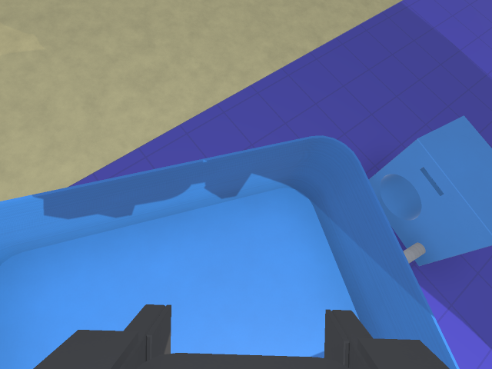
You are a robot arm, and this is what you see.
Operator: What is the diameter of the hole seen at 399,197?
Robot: 44 millimeters
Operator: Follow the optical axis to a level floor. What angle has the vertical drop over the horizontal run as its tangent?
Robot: 65°
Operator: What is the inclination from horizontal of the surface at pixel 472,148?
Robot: 0°
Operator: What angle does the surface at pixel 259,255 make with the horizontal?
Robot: 0°
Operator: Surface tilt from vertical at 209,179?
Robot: 0°
